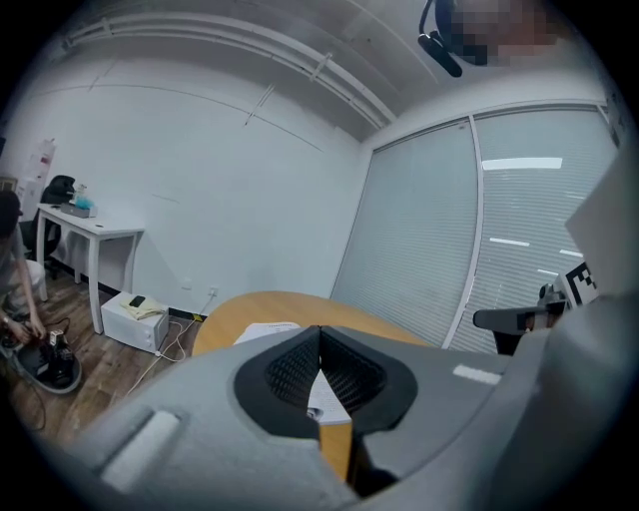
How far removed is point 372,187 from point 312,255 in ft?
3.18

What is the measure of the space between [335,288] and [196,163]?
1.77m

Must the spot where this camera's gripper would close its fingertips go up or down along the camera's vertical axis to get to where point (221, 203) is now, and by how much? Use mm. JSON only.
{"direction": "up", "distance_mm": 507}

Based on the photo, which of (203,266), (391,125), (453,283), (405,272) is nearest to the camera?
(453,283)

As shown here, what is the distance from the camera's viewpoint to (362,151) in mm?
1672

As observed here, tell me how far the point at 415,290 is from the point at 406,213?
1.892 feet

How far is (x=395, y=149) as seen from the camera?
4.061 feet

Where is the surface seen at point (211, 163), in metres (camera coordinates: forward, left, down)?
(1.053, 0.959, -0.813)

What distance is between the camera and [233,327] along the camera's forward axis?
36.8 centimetres

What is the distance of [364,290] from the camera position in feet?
3.82

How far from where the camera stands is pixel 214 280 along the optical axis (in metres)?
1.23

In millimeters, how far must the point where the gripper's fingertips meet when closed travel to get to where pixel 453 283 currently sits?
914

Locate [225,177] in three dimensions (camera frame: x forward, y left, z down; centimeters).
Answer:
(113.8, 83.9, -69.2)

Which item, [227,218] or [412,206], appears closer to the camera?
[412,206]

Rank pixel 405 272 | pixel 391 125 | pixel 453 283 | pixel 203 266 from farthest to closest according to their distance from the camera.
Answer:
pixel 391 125, pixel 203 266, pixel 405 272, pixel 453 283

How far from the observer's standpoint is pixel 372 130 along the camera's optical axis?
1.60m

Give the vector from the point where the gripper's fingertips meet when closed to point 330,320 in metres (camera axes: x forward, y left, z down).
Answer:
(0.543, -0.049, 0.254)

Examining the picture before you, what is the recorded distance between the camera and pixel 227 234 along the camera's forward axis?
4.046ft

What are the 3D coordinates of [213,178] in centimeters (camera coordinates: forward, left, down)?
(109.1, 93.5, -67.4)

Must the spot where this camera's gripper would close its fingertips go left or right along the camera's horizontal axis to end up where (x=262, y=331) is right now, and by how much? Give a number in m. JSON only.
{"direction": "left", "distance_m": 0.154}

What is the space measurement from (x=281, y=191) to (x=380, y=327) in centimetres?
140.9

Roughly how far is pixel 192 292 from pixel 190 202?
32.59 inches

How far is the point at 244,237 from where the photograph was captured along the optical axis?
4.286 ft

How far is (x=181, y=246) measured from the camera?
1.05m

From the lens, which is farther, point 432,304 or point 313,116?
point 313,116

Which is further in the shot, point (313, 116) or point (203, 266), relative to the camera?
point (313, 116)

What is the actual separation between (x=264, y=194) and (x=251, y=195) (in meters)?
0.12
